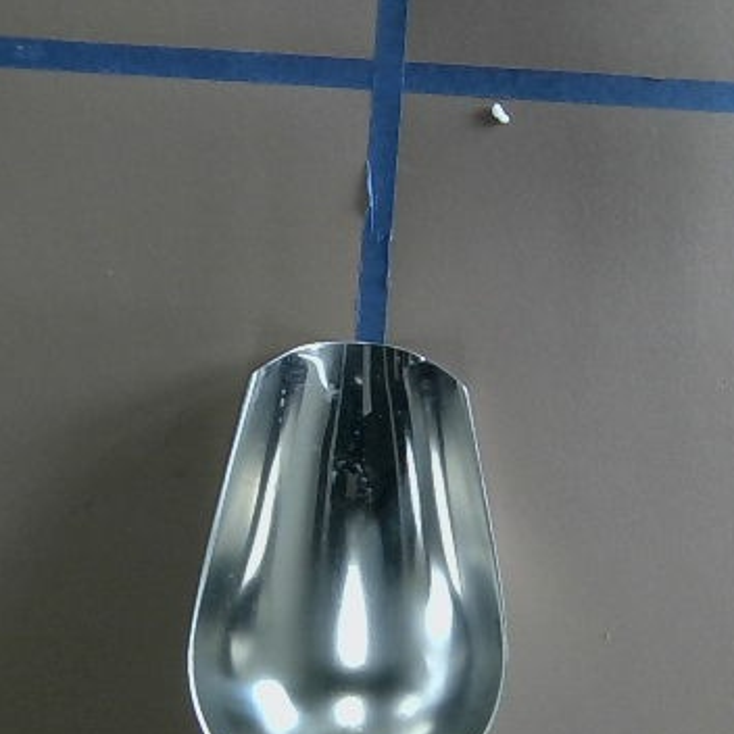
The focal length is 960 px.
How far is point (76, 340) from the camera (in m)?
0.326
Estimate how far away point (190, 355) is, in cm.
32.6
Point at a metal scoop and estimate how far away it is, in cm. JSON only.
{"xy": [349, 616], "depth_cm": 30.1}
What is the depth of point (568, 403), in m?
0.326
